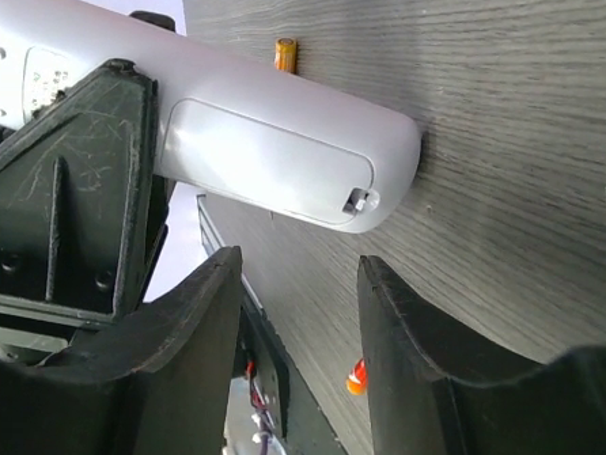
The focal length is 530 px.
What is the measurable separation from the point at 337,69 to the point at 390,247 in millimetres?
77

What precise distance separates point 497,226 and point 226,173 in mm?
76

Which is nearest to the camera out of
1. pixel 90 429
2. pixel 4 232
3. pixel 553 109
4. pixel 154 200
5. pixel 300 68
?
pixel 90 429

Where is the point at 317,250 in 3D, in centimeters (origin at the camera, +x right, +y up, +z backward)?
(0.8, -1.2, -28.4)

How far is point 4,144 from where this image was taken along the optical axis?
0.480 ft

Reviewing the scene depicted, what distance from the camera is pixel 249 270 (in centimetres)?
47.9

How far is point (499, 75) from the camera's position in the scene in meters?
0.125

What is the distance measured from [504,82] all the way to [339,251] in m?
0.140

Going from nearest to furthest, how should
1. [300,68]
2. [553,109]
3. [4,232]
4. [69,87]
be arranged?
[553,109] → [69,87] → [4,232] → [300,68]

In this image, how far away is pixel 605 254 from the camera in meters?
0.106

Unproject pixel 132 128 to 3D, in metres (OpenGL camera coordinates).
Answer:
(-0.045, 0.026, -0.138)

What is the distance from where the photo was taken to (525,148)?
122 mm

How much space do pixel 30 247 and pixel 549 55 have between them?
0.513 feet

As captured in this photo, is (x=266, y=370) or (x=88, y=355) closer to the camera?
(x=88, y=355)

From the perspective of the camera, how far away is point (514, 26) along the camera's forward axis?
118 millimetres

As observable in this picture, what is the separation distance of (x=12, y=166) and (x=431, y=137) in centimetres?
12.1

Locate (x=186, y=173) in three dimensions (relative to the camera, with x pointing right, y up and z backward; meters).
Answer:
(-0.034, 0.016, -0.156)

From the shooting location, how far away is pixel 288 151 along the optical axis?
147 mm

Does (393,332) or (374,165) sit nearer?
(393,332)

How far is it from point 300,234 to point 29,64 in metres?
0.190

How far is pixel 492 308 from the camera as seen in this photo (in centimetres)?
14.6

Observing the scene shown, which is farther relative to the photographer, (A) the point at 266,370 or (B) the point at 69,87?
(A) the point at 266,370

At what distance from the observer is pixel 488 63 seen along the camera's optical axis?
12.8cm
